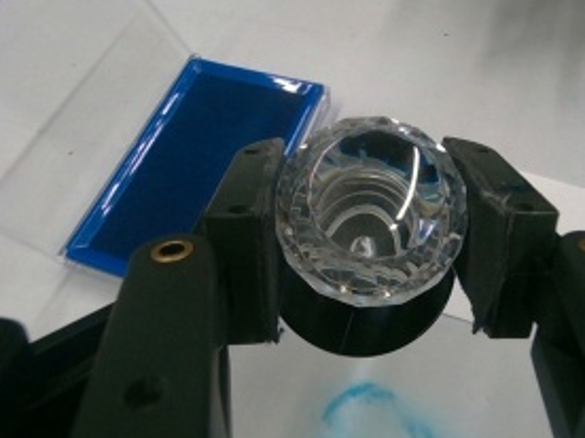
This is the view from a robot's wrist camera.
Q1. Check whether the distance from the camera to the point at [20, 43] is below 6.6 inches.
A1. No.

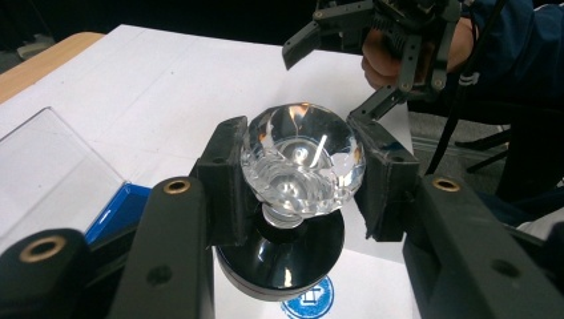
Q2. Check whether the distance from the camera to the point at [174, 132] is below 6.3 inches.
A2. No.

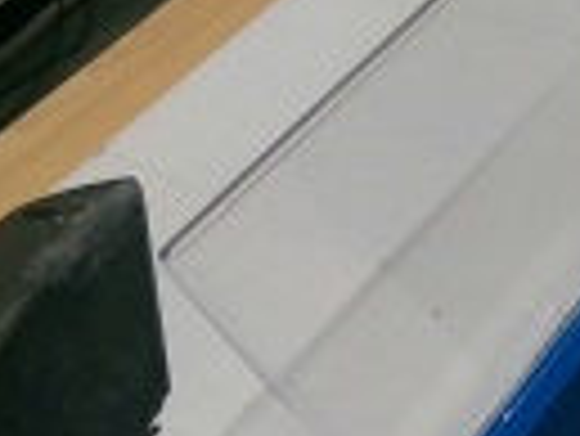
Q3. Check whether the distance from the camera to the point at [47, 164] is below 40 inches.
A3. Yes.

